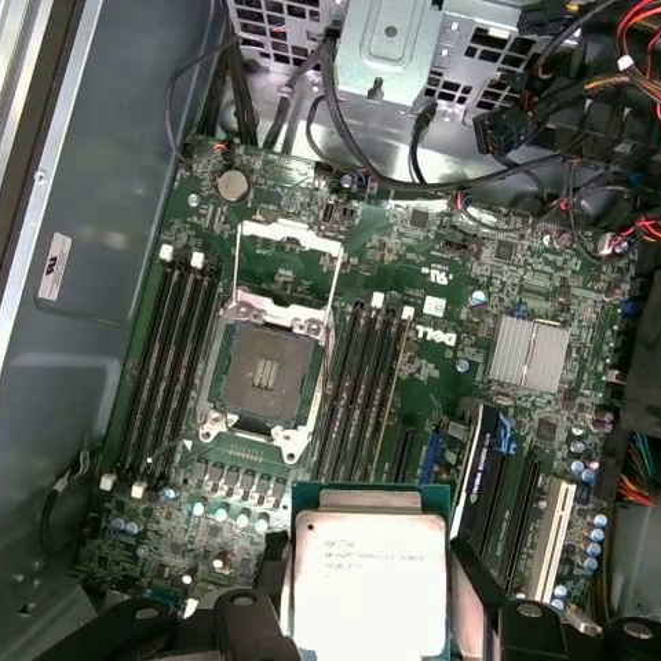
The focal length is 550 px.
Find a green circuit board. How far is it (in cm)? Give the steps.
Location: (433, 282)
Endpoints: (129, 357), (592, 465)
Size in the image = sqrt((592 - 129)^2 + (465 - 357)^2) = 475 px
Actual size: about 30.1 cm
Distance from the camera = focal length * actual size / size in the image = 550 * 30.1 / 475 = 34.9 cm
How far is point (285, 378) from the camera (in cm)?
34.7
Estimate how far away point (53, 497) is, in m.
0.300
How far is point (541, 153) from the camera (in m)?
0.345
